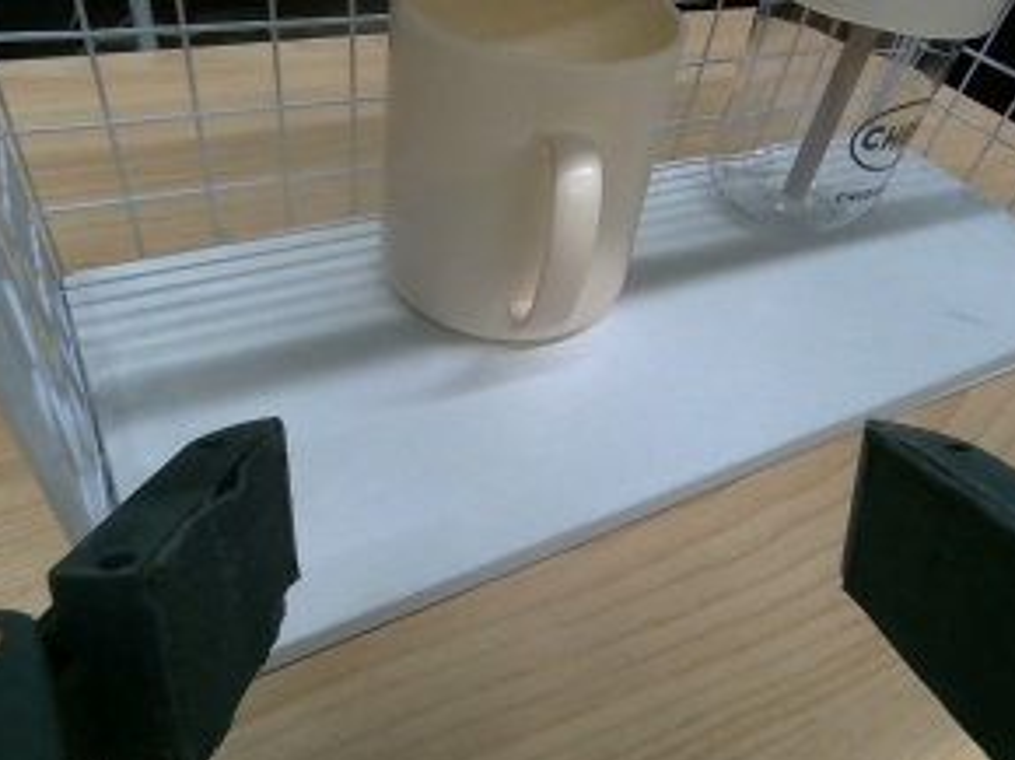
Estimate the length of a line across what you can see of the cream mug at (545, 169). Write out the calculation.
Real span ≈ 7.6 cm
Opposite edges: (385, 164), (650, 173)
Span in the image = √((650 − 385)² + (173 − 164)²) = 265 px
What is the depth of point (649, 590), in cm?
21.0
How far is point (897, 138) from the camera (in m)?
0.276
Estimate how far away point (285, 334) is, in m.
0.238
